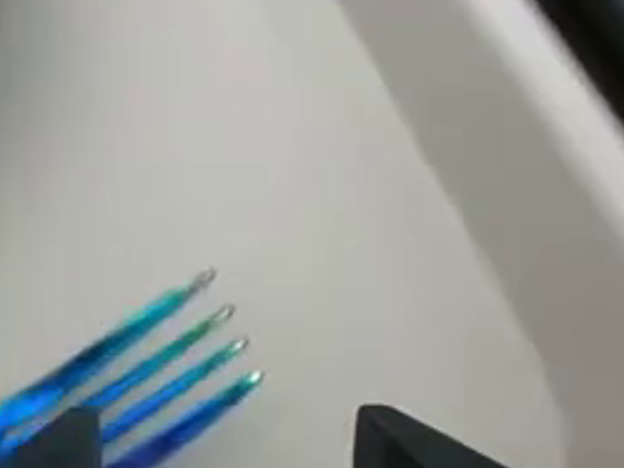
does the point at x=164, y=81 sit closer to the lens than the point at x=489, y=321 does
no
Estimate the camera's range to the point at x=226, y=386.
144 mm
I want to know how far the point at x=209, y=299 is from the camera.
153 mm
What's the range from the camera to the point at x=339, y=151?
169 mm
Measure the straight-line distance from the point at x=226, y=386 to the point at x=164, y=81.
72 mm
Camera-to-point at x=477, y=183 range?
164 mm
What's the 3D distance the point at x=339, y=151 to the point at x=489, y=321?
45 mm
